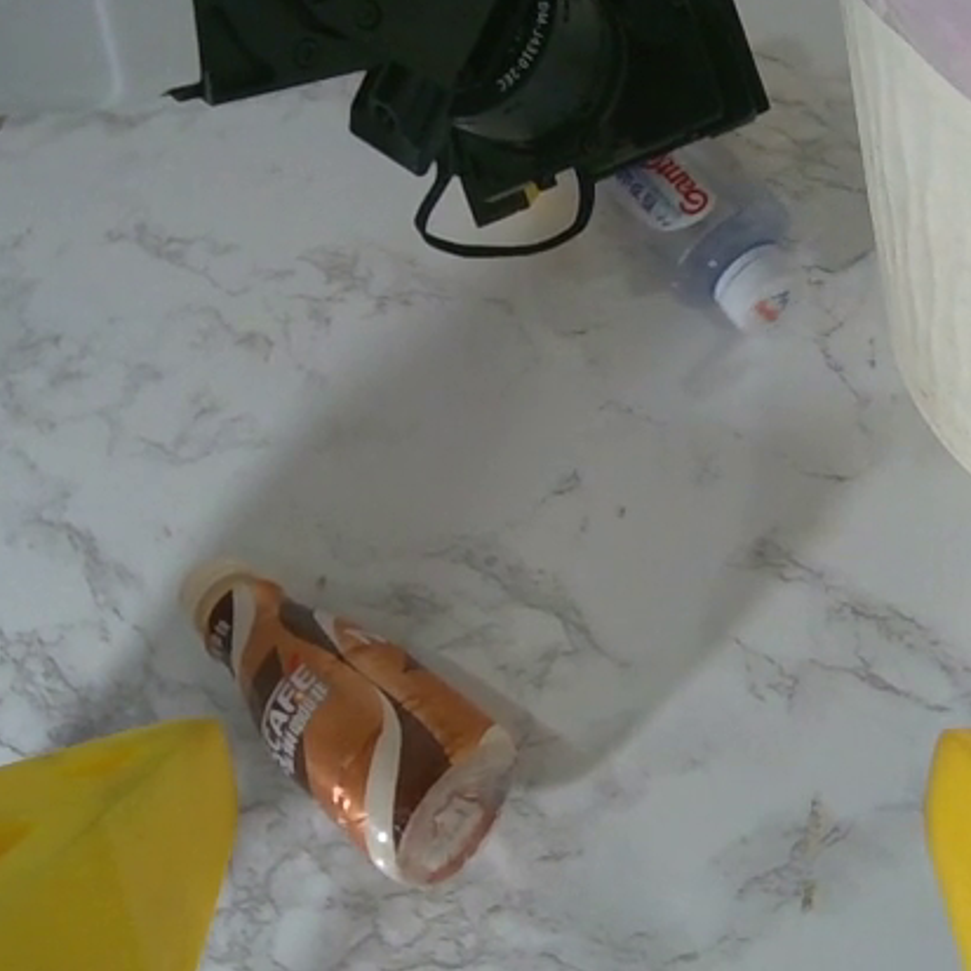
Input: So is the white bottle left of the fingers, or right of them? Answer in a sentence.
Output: With respect to the fingers, the white bottle is located on the right.
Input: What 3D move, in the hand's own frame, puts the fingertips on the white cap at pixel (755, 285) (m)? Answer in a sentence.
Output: It's 0.07 m to the right, 0.03 m down and 0.28 m forward.
